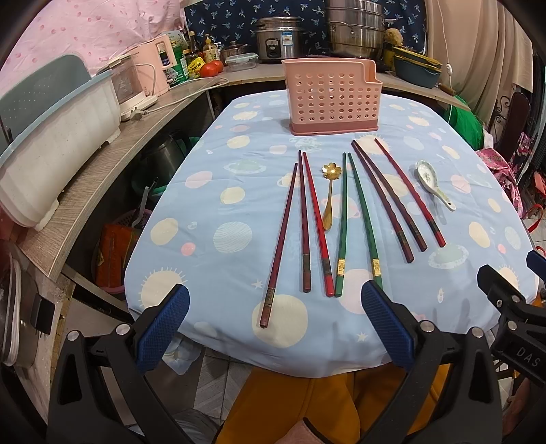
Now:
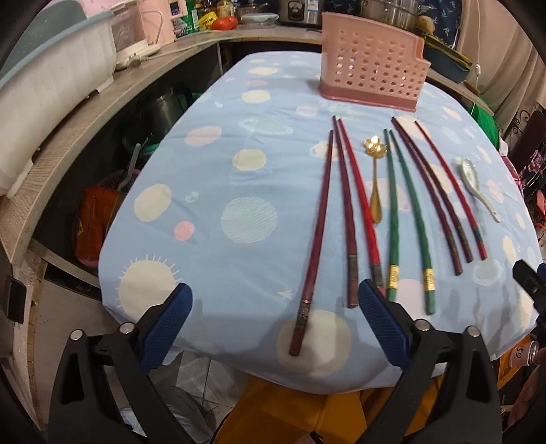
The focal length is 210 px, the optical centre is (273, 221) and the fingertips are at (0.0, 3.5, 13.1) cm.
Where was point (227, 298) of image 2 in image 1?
[217, 291]
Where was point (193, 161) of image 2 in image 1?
[192, 200]
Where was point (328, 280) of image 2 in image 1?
[288, 273]
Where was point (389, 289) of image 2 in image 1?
[337, 277]
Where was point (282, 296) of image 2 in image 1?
[255, 286]
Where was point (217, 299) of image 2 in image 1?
[211, 292]
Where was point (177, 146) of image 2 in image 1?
[180, 189]
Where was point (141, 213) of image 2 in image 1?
[156, 240]
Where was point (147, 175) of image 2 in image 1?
[158, 212]
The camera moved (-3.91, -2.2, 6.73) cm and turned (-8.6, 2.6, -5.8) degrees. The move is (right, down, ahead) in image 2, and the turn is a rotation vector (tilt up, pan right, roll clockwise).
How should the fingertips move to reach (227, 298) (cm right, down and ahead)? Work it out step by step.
Same point in image 1: (217, 291)
Lens distortion: small
Corrected for the turn = (217, 291) rotated by (8.6, -2.6, 5.8) degrees = (204, 252)
Disparity in y = 252 - 298 = -46 px
Pixels from centre = 252 - 221 = 31 px
Depth = (focal length · move down - pixels from centre · move ahead) / disparity = (210 · (-2.2) - 31 · 6.73) / (-46) = (-462 - 208.63) / (-46) = -670.63 / (-46) = 14.6 cm
Right of the camera ≈ -3.4 cm
Down from the camera ≈ 5.7 cm
Offset = (right, down, depth) - fingertips = (-3.4, 5.7, 14.6) - (0.0, 3.5, 13.1) = (-3.4, 2.2, 1.5) cm
Between the fingers? no
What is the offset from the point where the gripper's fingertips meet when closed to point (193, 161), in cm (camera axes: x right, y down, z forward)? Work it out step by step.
Same point in image 1: (192, 200)
Lens distortion: small
Corrected for the turn = (192, 200) rotated by (8.6, -2.6, 5.8) degrees = (183, 158)
Disparity in x = 183 - 193 = -10 px
Pixels from centre = 183 - 273 = -90 px
Depth = (focal length · move right - pixels from centre · move ahead) / disparity = (210 · (-3.91) - (-90) · 6.73) / (-10) = (-821.1 - (-605.7)) / (-10) = -215.4 / (-10) = 21.5 cm
Right of the camera ≈ -8.9 cm
Down from the camera ≈ -6.7 cm
Offset = (right, down, depth) - fingertips = (-8.9, -6.7, 21.5) - (0.0, 3.5, 13.1) = (-8.9, -10.2, 8.4) cm
Between the fingers? no
